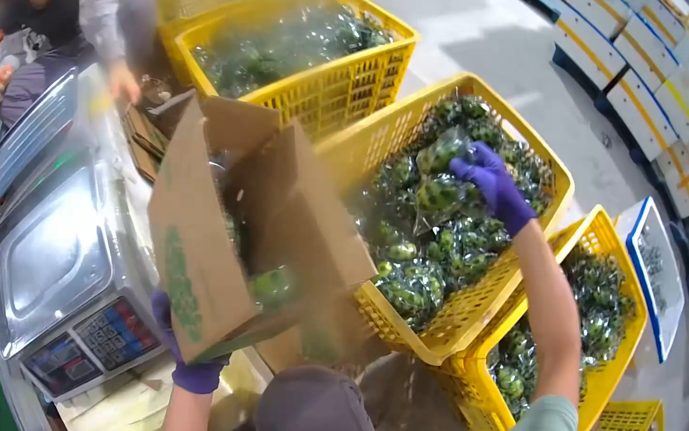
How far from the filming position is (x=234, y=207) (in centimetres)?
37.8

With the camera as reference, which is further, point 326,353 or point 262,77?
point 262,77

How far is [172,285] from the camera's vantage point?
23.9 centimetres

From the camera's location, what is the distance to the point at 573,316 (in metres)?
0.268

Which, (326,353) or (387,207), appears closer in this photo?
(326,353)

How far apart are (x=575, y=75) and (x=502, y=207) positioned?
77.52 inches

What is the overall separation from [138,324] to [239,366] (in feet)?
0.625

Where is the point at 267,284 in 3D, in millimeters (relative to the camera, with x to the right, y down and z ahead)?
(-74, 67, 271)

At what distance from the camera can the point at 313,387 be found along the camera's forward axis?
24.5 centimetres

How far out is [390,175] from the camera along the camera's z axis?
2.325 feet

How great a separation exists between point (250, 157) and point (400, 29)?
2.212 feet

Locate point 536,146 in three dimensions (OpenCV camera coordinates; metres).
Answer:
(0.495, -0.182, 0.619)

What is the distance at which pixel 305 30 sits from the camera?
0.684 m

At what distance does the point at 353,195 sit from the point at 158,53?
1094mm

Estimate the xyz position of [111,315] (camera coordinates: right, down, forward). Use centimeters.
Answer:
(-29.3, 12.3, 26.5)

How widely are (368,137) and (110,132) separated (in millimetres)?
550

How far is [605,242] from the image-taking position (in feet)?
1.923

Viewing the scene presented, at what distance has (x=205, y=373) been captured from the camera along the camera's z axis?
285 millimetres

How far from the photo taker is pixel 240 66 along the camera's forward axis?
2.160 ft

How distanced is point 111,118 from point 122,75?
0.220 meters
